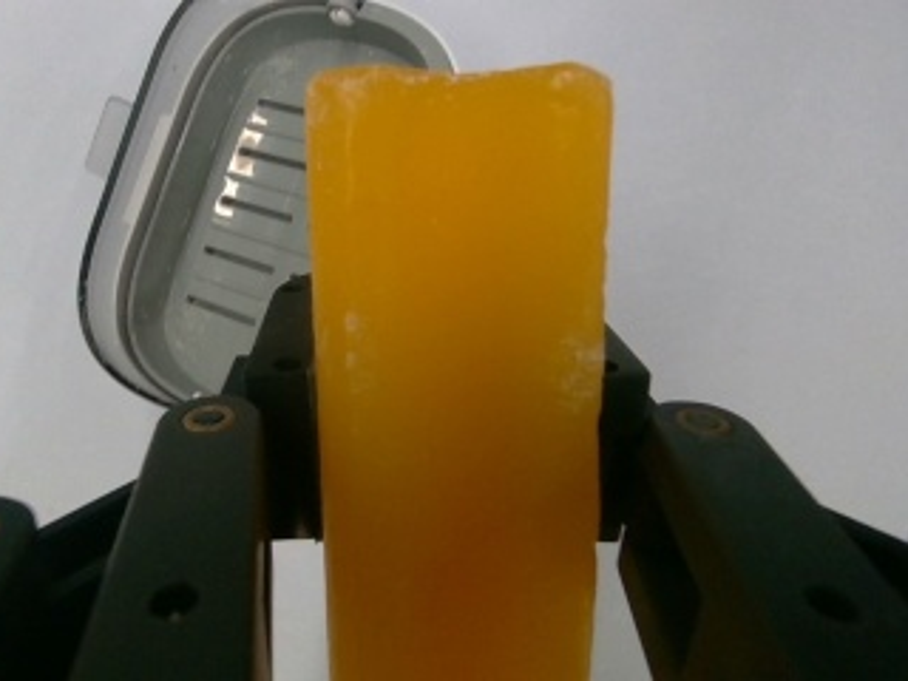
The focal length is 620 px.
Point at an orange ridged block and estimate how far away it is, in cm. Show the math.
Location: (461, 160)
Endpoints: (319, 373), (600, 373)
Size in pixels = 600 − 319 = 281 px
True size ≈ 3.4 cm
Depth = focal length × true size / size in pixels = 620 × 3.4 / 281 = 7.5 cm
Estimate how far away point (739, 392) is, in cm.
21.2
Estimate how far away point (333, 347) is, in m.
0.07
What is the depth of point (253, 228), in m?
0.19
